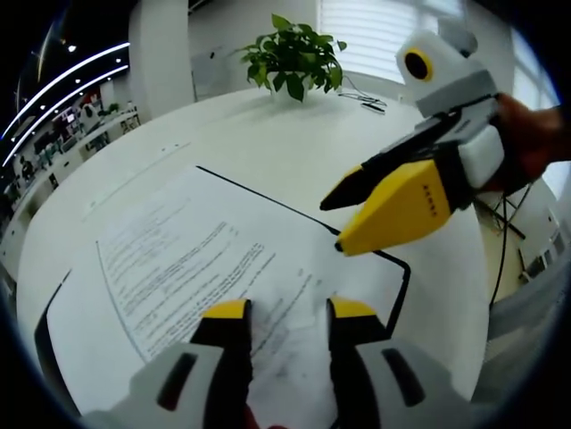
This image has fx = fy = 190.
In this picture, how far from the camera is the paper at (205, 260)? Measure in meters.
0.143 meters
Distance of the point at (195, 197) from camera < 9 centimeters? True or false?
false
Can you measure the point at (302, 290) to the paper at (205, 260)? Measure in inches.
3.2 inches
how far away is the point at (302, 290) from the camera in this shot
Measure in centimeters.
12.7 centimeters
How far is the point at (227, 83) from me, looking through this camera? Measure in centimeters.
231.3 centimeters
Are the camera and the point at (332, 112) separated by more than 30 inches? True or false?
false
